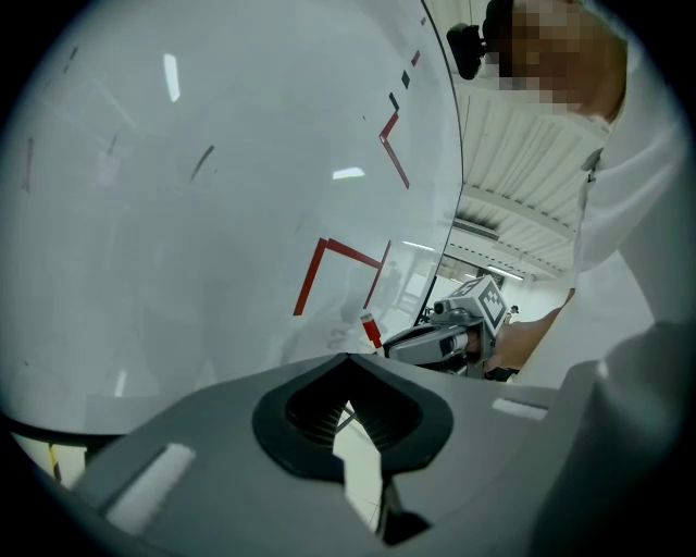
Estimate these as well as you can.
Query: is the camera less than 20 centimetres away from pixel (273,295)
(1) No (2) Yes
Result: 2
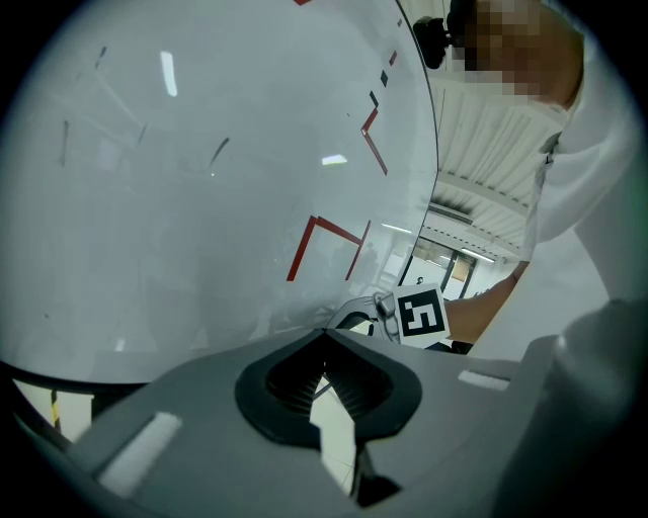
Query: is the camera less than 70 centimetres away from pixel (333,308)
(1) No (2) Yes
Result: 2
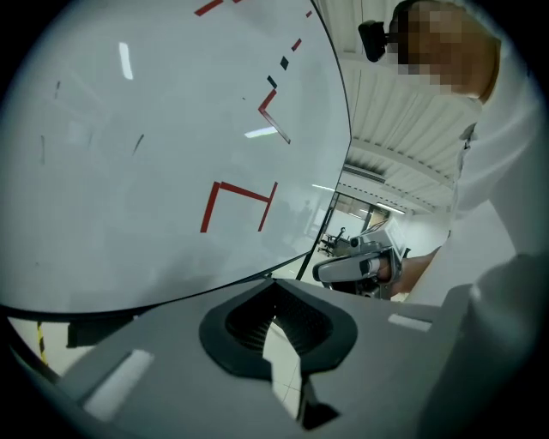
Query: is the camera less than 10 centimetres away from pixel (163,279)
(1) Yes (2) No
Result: 2
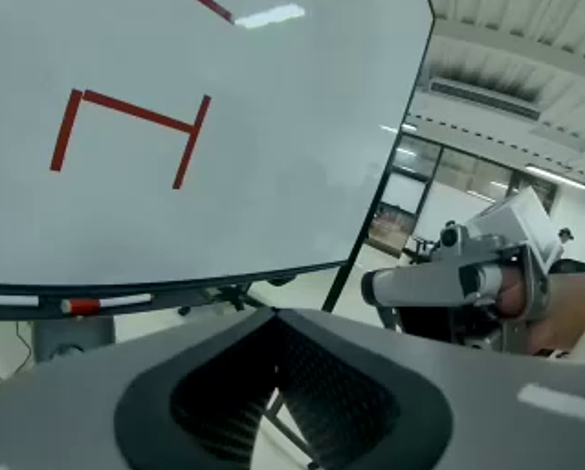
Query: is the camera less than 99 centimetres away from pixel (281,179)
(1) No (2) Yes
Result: 2
